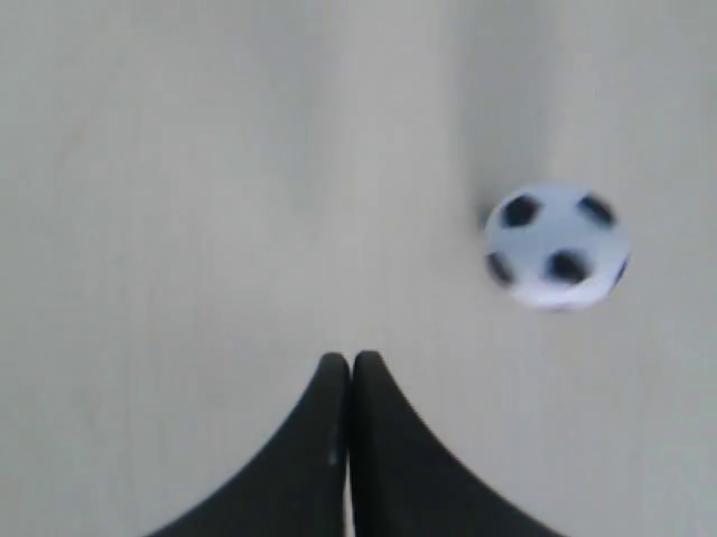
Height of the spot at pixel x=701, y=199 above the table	0 cm.
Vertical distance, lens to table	13 cm.
